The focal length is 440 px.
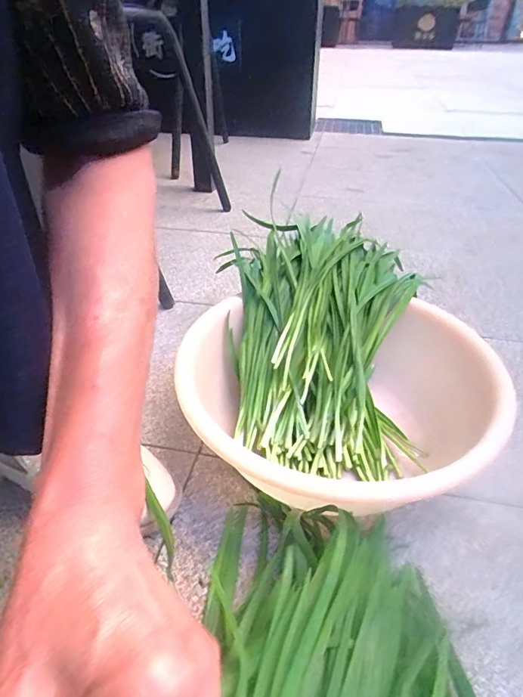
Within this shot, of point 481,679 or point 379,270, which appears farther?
point 379,270

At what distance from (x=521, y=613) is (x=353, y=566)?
15.0cm

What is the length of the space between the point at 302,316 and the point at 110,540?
0.344m

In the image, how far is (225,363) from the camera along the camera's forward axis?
0.514 metres

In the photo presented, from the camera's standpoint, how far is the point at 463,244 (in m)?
0.876

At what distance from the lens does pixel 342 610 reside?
310 mm

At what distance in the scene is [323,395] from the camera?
0.453 metres

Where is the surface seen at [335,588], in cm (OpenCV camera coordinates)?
(5.3, 17.2, 31.5)

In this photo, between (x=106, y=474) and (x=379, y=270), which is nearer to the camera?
(x=106, y=474)

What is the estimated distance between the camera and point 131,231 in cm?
25.2

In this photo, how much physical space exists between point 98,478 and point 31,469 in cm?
23.0

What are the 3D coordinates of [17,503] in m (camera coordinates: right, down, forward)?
(-0.233, 0.148, 0.418)

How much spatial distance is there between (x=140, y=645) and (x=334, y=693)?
0.198 m

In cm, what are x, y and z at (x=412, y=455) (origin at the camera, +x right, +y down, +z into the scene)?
(15.8, 11.2, 46.0)

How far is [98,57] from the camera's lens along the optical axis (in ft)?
0.725

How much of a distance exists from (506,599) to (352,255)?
0.391 metres

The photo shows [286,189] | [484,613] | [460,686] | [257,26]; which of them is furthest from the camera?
[257,26]

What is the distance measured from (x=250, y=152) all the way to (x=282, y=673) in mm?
1625

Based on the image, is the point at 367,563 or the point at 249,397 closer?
the point at 367,563

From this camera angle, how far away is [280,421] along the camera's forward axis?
17.87 inches

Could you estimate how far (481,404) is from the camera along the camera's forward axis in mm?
402

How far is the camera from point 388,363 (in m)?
0.523

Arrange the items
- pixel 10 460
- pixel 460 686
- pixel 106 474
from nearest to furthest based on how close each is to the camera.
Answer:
pixel 106 474
pixel 460 686
pixel 10 460
